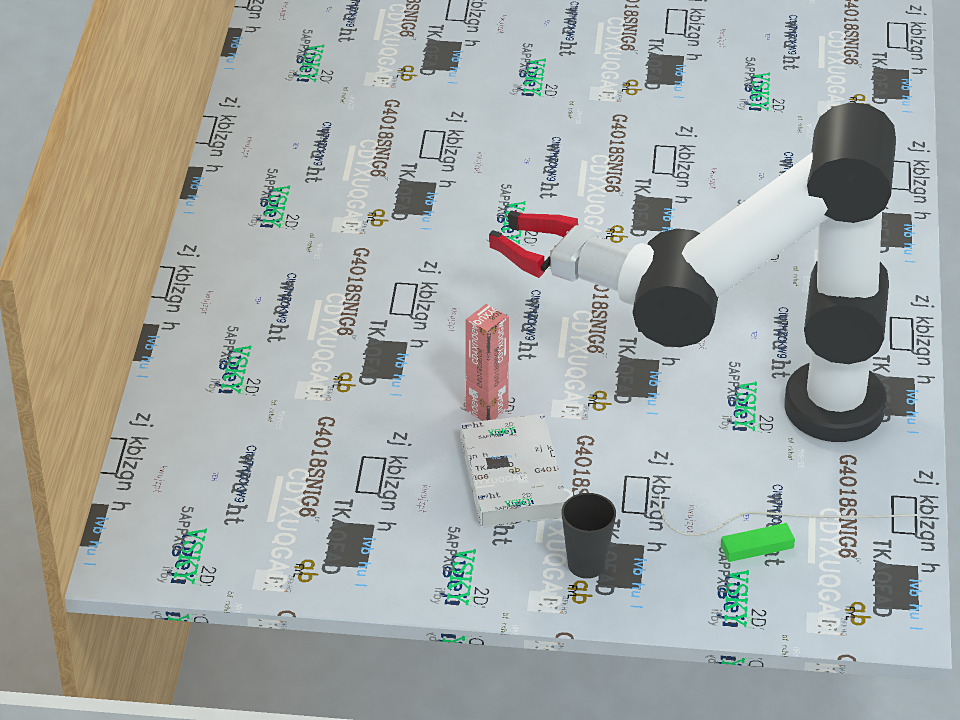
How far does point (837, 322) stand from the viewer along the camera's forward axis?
12.174 feet

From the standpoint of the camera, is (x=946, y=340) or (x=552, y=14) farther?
(x=946, y=340)

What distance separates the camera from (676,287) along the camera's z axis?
3579 mm

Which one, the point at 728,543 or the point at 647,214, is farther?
the point at 647,214

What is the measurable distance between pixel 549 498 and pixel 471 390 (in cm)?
22.5

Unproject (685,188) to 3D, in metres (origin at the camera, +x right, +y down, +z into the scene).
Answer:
(0.322, -0.269, 4.263)

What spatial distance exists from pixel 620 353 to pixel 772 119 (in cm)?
61.4

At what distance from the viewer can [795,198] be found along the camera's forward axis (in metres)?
3.573

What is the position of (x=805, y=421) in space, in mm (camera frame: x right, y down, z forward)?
(461, 87, 3845)

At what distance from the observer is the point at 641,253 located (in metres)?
3.652

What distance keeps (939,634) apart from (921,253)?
2.527ft

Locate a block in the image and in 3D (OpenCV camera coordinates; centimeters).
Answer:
(757,542), at (37.6, 24.8, 368.7)

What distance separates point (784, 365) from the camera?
3.968 m

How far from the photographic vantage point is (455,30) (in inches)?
179.76

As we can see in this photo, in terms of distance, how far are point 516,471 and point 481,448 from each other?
6.6 centimetres

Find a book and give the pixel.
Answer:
[512, 470]

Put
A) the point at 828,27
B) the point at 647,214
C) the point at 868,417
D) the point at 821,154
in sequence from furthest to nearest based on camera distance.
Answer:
the point at 828,27 → the point at 647,214 → the point at 868,417 → the point at 821,154

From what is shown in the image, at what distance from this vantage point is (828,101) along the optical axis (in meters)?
4.425

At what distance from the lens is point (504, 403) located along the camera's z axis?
12.752 ft
